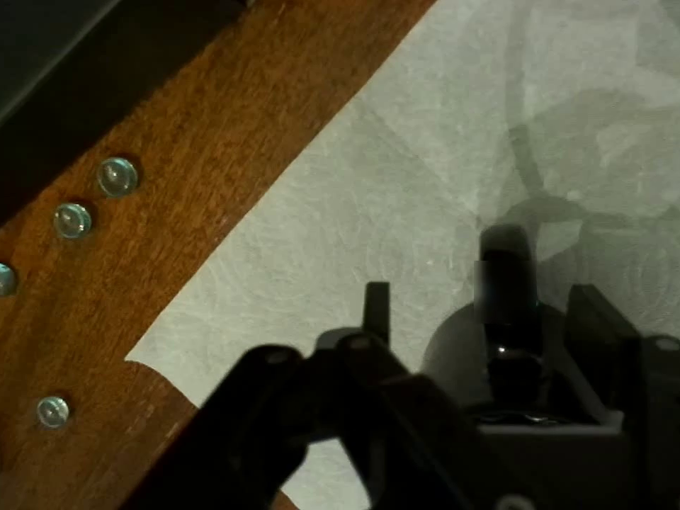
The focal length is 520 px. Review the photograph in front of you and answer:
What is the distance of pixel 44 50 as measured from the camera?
17.9cm

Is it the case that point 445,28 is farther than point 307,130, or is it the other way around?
point 307,130

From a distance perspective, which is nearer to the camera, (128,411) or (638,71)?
(638,71)

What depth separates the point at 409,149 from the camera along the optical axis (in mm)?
218

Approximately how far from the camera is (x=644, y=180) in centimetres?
19.6

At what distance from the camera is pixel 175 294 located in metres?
0.264

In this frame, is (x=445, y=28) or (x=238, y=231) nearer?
(x=445, y=28)

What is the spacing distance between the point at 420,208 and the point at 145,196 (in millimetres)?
131

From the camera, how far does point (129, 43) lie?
19.5 centimetres

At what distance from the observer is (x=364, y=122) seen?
0.721 ft

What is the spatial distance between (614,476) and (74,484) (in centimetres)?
32.0

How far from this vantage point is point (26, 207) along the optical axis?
0.899ft

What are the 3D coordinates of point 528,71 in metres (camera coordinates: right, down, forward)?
(0.074, -0.072, 0.198)

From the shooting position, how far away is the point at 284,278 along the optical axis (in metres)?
0.246

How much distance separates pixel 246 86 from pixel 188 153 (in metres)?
0.042

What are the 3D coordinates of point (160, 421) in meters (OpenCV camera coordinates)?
(-0.095, 0.089, 0.286)

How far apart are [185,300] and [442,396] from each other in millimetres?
192

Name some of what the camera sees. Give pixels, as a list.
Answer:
- handle (519, 301)
